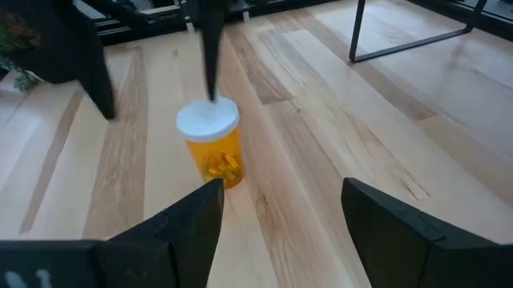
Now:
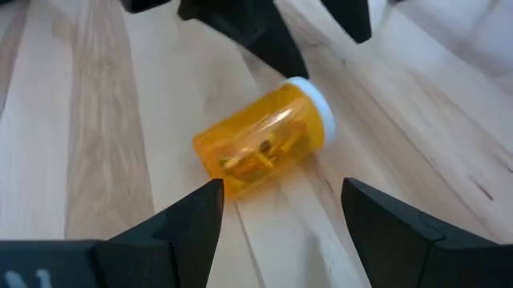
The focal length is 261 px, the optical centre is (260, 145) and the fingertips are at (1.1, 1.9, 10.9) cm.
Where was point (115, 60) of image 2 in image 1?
[137, 114]
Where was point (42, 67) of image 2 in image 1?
[89, 122]
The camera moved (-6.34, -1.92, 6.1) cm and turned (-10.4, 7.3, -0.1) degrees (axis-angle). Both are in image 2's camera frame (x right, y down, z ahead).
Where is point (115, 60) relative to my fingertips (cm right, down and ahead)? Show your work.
Same point in image 1: (137, 114)
Lens distortion: small
With the camera's turn undone = (137, 114) rotated by (10.4, -7.3, 0.1) degrees = (87, 60)
Disparity in x = 87 − 115 = -28 px
Pixels from centre = 87 − 260 = -173 px
Depth = (focal length × move right − pixels from centre × move ahead) / disparity = (261 × (-6.34) − (-173) × 6.1) / (-28) = (-1654.74 − (-1055.3)) / (-28) = -599.44 / (-28) = 21.4 cm
Right of the camera ≈ -12.0 cm
Down from the camera ≈ -7.1 cm
From the fingertips = (right, down, depth) − fingertips = (-12.0, -7.1, 21.4) − (1.1, 1.9, 10.9) = (-13.1, -9.0, 10.5) cm
Would closing now pinch that exact spot? no
